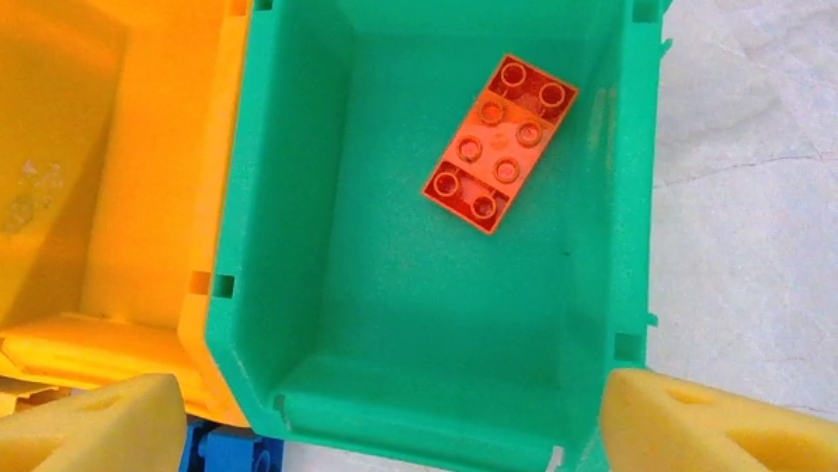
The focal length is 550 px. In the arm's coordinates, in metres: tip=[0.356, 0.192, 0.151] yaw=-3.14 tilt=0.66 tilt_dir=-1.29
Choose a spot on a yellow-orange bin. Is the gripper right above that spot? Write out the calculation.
Yellow-orange bin: at (97, 51)
Where the gripper would land: (459, 335)
Gap right in the picture ≈ -0.163 m
Gap up in the picture ≈ 0.129 m
Picture right, in the arm's axes = (cos(yaw), sin(yaw)) = (cos(-3.14), sin(-3.14)) = (-1.000, -0.002)
Picture up, in the arm's axes = (-sin(yaw), cos(yaw)) = (0.002, -1.000)
Move = gap right × picture right + gap up × picture up = -0.163 × (-1.000, -0.002) + 0.129 × (0.002, -1.000) = (0.163, -0.129) m
Target = tip + move = (0.356, 0.192) + (0.163, -0.129) = (0.519, 0.063) m
Length of the move = √(0.163² + (-0.129)²) = 0.208 m
Lined up (within 0.02 m)? 0.208 ≥ 0.02, so no
